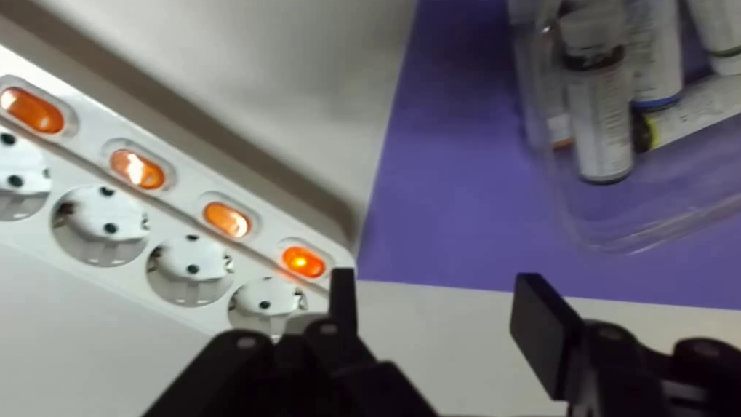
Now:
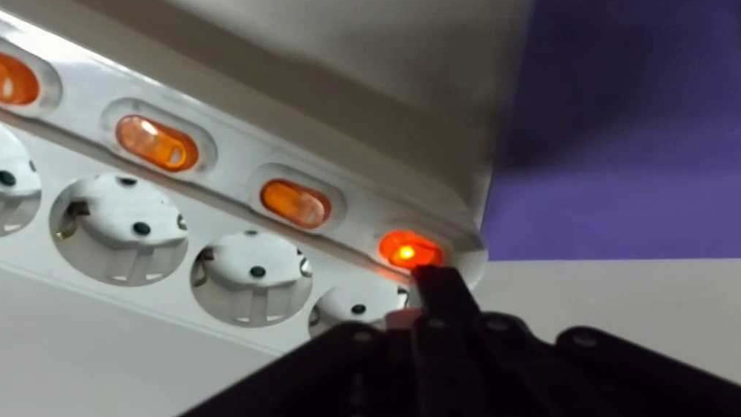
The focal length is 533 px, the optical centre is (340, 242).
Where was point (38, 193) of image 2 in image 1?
[42, 193]
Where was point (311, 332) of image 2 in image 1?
[228, 316]
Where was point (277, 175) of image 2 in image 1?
[216, 199]
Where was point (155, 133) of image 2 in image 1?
[137, 162]
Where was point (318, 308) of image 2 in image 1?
[235, 298]
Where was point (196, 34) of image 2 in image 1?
[168, 99]
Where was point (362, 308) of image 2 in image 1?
[267, 304]
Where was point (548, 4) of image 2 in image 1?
[402, 110]
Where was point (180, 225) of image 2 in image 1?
[144, 226]
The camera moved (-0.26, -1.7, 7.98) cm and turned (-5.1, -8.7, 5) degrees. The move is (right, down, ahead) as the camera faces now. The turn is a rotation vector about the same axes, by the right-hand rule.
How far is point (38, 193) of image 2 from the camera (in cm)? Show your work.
Same point in image 1: (42, 193)
Lens distortion: small
With the camera's turn undone = (42, 193) rotated by (5.1, 8.7, -5) degrees = (133, 171)
Parallax in x = 133 − 38 = 95 px
Pixels from centre = 133 − 340 = -207 px
Depth = (focal length × move right − pixels from centre × move ahead) ÷ parallax = (533 × (-0.26) − (-207) × 7.98) ÷ 95 = (-138.58 − (-1651.86)) ÷ 95 = 1513.28 ÷ 95 = 15.9 cm
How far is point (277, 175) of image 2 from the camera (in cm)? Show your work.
Same point in image 1: (216, 199)
Lens distortion: small
With the camera's turn undone = (216, 199) rotated by (5.1, 8.7, -5) degrees = (293, 160)
Parallax in x = 293 − 277 = 16 px
Pixels from centre = 293 − 340 = -47 px
Depth = (focal length × move right − pixels from centre × move ahead) ÷ parallax = (533 × (-0.26) − (-47) × 7.98) ÷ 16 = (-138.58 − (-375.06)) ÷ 16 = 236.48 ÷ 16 = 14.8 cm
